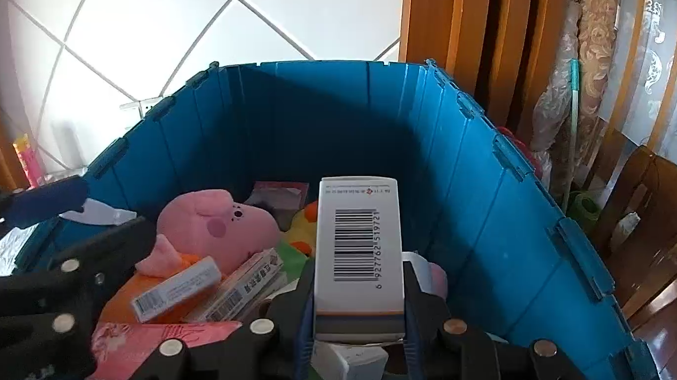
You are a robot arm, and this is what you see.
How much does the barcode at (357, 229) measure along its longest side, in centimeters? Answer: 2.6
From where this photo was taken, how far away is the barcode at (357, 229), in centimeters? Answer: 10.5
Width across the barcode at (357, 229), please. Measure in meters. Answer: 0.014
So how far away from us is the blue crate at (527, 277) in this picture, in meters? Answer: 0.194
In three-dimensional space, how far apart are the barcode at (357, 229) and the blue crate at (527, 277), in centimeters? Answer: 16.4
